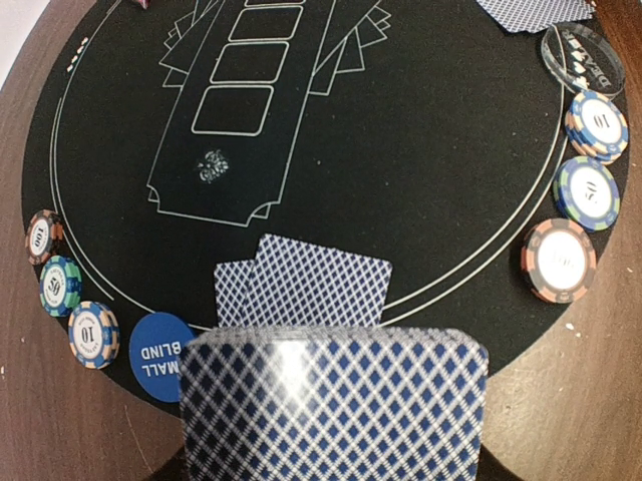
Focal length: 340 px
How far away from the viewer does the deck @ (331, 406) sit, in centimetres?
5.8 centimetres from the camera.
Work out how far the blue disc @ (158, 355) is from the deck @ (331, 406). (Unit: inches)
I'd say 5.4 inches.
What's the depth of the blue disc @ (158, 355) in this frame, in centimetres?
15.7 centimetres.
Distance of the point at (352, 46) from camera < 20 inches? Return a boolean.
true
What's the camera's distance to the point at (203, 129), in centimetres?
It's 17.8 centimetres away.
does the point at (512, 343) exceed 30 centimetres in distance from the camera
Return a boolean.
false
